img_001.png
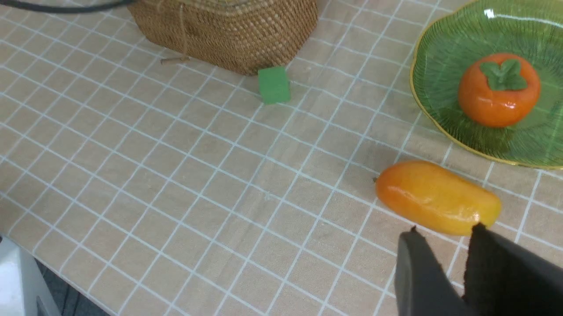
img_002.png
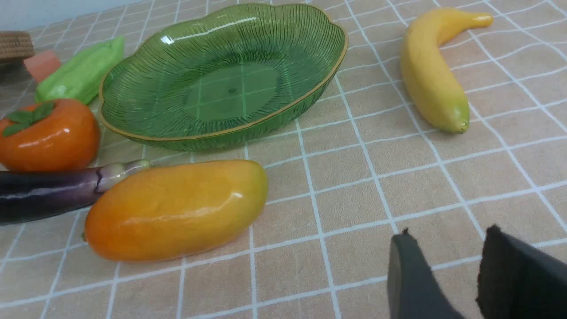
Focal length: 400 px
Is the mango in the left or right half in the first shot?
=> Right
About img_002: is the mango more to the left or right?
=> Left
